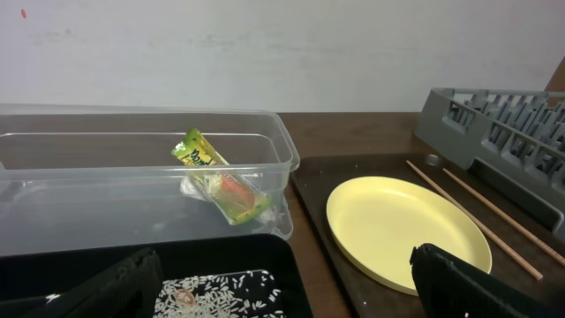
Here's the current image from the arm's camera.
### Along the approach vector, what's the offset from the TCP to the black tray at column 40, row 275?
a: 16.8 centimeters
b: 9.3 centimeters
b

### Along the approach vector, what's the offset from the TCP to the brown tray at column 375, row 301?
a: 11.0 centimeters
b: 20.6 centimeters
a

### Along the approach vector, what's the offset from the TCP to the plate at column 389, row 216?
a: 22.8 centimeters
b: 43.7 centimeters
a

### how about the black tray at column 40, row 275, up or down from the gripper axis in the gripper cam?
a: up
b: down
b

### Work out how far left or right the black tray at column 40, row 275 is from the claw.
a: left: 19.6 centimeters
b: right: 19.6 centimeters
a

### Operator check: the brown tray at column 375, row 301 left or right of TCP?
a: left
b: right
b

### To get my fingers lined up with the plate, which way and how far do I move sideways?
a: left: 13.5 centimeters
b: right: 13.5 centimeters
b

